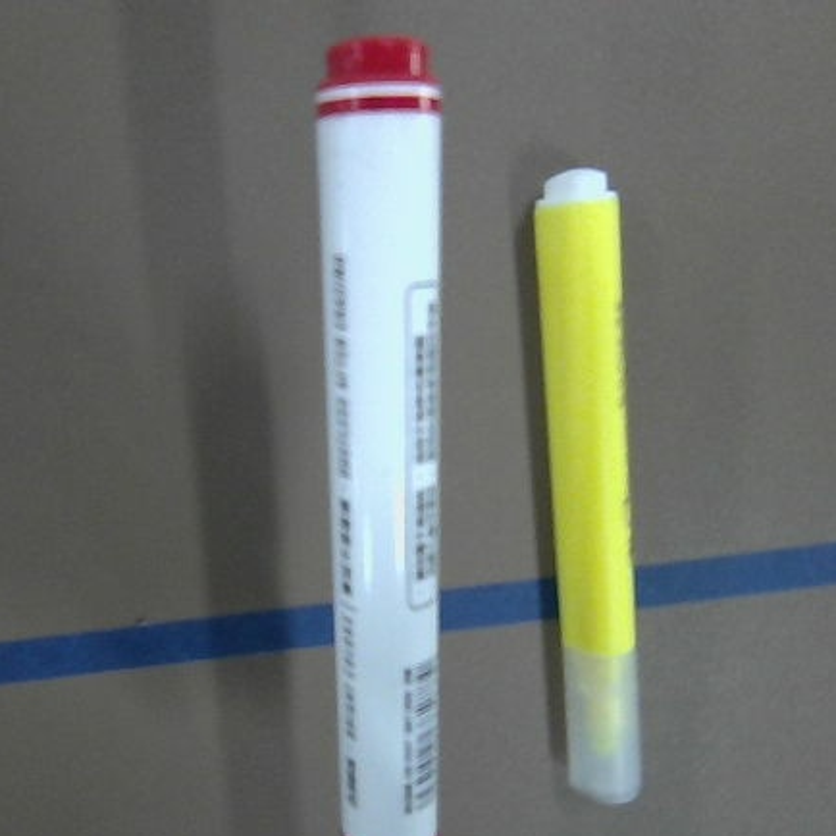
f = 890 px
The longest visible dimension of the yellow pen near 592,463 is 13.4 centimeters.
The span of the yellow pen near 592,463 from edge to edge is 1.5 centimeters.
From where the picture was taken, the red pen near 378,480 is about 11.2 centimeters away.
